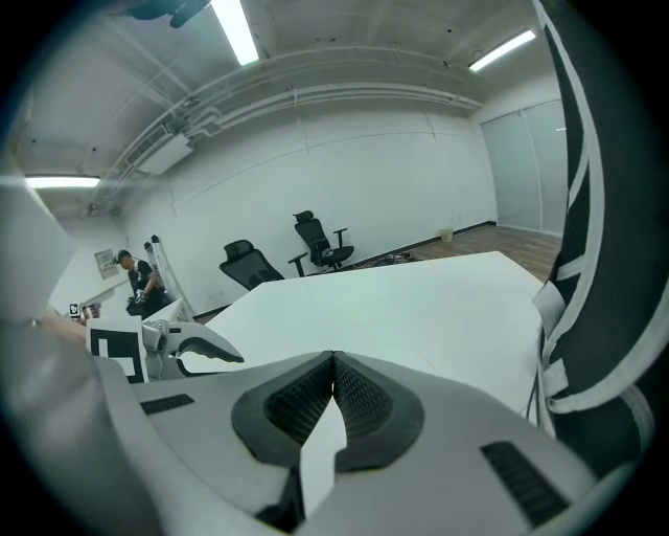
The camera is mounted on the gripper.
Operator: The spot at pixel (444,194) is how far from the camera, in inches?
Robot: 102.0 inches
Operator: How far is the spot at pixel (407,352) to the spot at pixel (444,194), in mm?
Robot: 3596 millimetres
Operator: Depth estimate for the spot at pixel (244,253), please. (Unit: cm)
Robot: 154.3 centimetres
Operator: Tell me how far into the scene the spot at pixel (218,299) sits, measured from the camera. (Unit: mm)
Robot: 2583 millimetres
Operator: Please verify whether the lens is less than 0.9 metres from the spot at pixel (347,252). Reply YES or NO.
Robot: NO
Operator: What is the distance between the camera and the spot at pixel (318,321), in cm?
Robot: 32.6 centimetres
